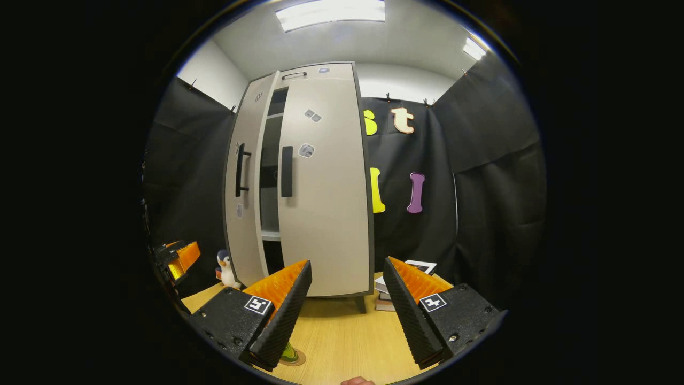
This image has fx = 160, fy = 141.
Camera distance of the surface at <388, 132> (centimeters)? 90.9
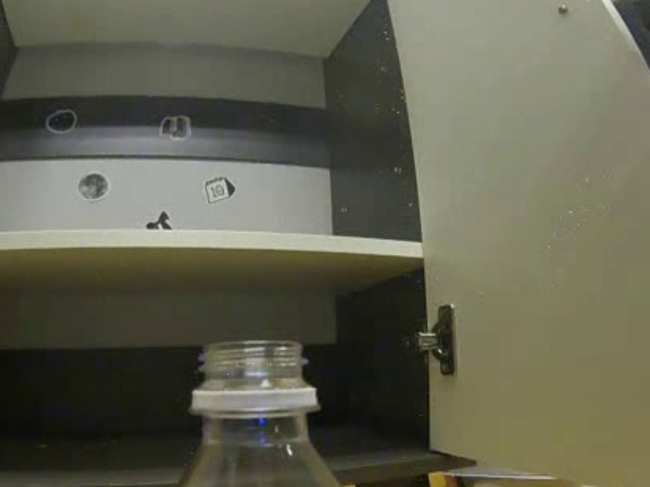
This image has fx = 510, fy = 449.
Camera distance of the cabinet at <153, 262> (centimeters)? 43.0
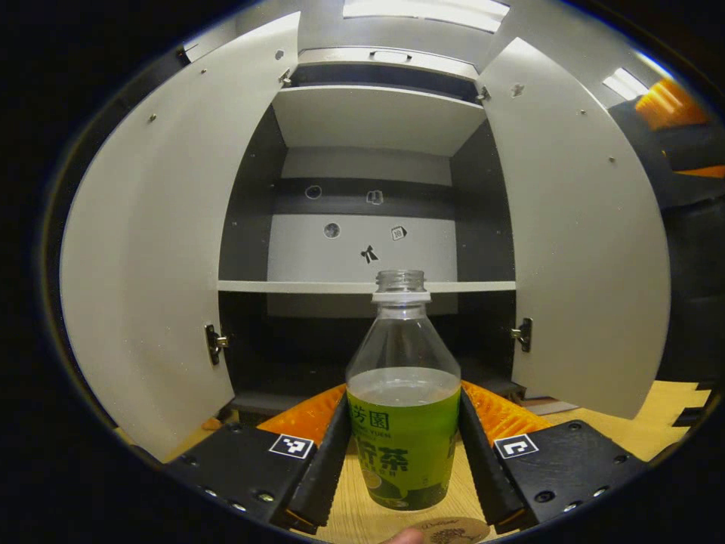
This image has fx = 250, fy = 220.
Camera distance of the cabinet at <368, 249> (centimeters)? 60.3
